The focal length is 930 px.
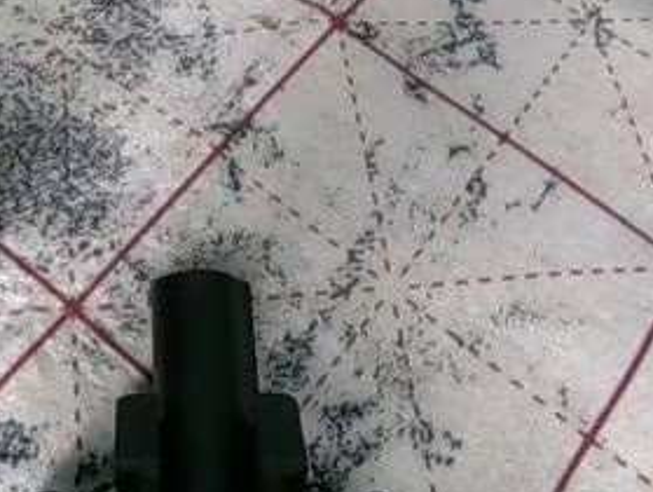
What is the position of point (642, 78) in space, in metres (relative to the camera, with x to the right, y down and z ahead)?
(0.080, -0.044, 0.249)

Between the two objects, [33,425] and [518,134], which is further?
[518,134]

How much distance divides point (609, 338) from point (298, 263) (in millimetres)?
69

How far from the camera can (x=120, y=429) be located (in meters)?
0.15

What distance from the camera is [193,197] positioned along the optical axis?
207 millimetres

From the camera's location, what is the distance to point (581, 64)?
0.808 feet

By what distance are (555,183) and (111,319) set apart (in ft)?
0.36

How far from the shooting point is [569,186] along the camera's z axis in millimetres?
230

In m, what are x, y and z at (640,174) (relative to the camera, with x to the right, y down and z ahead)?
(0.074, -0.018, 0.236)

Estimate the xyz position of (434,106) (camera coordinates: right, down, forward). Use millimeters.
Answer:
(26, -34, 231)

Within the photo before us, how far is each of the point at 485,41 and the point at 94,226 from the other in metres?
0.11

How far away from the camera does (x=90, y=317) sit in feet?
0.63

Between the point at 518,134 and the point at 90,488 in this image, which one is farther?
the point at 518,134

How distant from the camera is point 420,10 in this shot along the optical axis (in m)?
0.24

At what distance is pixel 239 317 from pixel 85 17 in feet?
0.32

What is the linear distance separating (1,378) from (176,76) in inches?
3.26

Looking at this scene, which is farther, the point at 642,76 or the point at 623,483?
the point at 642,76

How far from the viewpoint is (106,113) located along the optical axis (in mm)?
211

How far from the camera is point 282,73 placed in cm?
22.6

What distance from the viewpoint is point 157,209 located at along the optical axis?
8.06 inches

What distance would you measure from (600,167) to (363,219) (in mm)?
61
